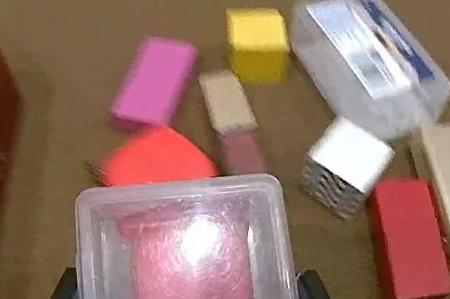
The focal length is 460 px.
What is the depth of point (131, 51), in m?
0.271
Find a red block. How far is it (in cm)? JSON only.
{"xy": [407, 240], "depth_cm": 19.5}
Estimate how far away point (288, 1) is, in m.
0.292
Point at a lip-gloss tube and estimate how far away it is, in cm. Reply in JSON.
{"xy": [232, 118], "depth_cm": 23.6}
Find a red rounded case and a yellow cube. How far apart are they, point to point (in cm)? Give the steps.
Red rounded case: pixel (154, 158), depth ≈ 22.5 cm
Yellow cube: pixel (256, 43), depth ≈ 24.4 cm
Gap in the image plane ≈ 8.3 cm
Depth gap = 24.4 − 22.5 = 1.9 cm
Distance = √(gap in the image plane² + depth gap²) = √(8.3² + 1.9²) = 8.5 cm
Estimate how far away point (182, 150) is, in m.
0.226
